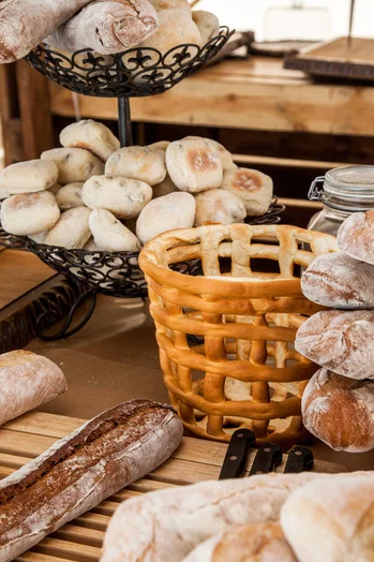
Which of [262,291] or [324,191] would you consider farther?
[324,191]

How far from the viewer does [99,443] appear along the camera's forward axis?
2.65ft

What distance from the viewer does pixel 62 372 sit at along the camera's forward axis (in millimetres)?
1017

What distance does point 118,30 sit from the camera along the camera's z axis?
946 mm

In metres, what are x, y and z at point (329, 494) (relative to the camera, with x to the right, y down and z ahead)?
(0.08, 0.12, 0.43)

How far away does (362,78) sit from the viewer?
1.86 meters

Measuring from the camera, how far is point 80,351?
1.16 m

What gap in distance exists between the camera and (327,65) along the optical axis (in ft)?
6.15

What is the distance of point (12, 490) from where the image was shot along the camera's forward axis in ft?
2.43

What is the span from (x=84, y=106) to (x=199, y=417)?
4.23 ft

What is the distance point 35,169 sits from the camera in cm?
109

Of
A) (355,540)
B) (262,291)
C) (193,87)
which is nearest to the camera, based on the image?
(355,540)

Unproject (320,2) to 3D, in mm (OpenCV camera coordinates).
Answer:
(689, -1429, 4007)

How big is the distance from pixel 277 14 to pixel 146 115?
110 cm

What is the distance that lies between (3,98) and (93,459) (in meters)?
1.42

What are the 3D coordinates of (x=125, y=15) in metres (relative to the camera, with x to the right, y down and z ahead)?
(-0.07, -0.32, 0.95)

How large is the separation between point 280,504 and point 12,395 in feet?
1.62

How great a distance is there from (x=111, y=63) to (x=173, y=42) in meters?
0.09

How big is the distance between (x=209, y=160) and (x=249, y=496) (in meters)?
0.66

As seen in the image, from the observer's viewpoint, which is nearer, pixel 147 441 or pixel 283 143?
pixel 147 441

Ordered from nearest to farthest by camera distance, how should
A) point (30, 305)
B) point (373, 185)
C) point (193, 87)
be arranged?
point (373, 185) < point (30, 305) < point (193, 87)

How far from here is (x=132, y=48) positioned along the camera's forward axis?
1034 millimetres

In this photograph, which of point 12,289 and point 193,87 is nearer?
point 12,289
